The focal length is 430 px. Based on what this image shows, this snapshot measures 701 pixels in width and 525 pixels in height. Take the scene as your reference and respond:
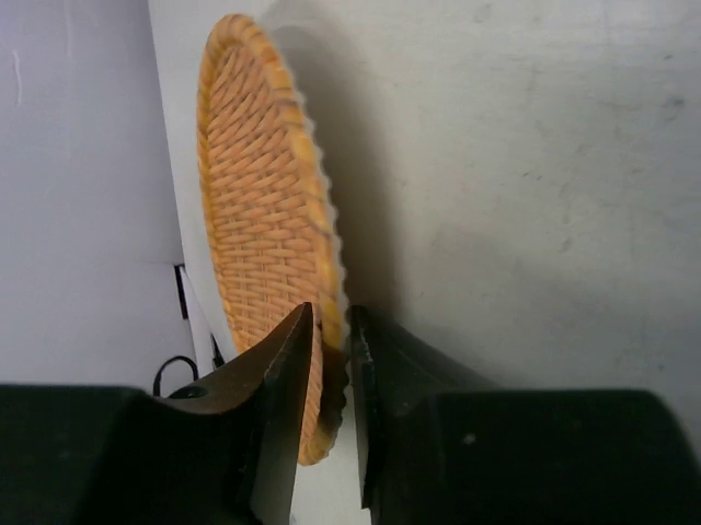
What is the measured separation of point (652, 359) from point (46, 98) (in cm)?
62.7

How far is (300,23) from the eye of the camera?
0.155 metres

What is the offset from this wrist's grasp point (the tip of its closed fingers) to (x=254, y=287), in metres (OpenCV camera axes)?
(-0.043, -0.007, 0.069)

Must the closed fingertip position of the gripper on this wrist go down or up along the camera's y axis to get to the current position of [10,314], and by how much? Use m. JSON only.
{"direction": "down", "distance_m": 0.045}

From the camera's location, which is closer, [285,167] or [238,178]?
[285,167]

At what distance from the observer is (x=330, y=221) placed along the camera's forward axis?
118 mm

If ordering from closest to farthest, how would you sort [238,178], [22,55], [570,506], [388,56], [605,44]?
[570,506] → [605,44] → [388,56] → [238,178] → [22,55]

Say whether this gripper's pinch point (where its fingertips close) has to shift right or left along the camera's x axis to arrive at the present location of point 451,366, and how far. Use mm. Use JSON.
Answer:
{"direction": "right", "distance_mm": 33}

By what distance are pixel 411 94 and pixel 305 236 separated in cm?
6.7

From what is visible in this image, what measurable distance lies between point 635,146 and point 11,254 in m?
0.680

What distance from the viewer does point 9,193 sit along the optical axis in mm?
518

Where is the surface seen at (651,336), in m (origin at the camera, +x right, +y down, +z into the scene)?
(0.047, 0.011, 0.067)

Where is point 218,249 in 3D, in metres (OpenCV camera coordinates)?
(-0.079, -0.012, 0.257)

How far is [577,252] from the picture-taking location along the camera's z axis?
2.97 inches

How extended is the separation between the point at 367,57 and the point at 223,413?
0.340 ft

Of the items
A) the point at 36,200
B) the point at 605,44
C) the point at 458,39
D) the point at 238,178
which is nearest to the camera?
the point at 605,44

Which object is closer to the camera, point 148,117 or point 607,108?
point 607,108

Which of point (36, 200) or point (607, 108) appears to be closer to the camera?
point (607, 108)

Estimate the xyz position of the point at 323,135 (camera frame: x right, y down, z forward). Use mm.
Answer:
(-10, -48, 154)

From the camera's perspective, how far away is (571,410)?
1.32 inches

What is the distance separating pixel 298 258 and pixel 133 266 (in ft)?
1.806

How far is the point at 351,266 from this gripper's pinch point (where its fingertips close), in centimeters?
1.9

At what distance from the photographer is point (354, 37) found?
0.414 ft

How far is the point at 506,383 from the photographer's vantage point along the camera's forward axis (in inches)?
3.79

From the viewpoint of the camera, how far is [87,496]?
1.40 inches

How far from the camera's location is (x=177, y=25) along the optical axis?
36.0 centimetres

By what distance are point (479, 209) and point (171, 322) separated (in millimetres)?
689
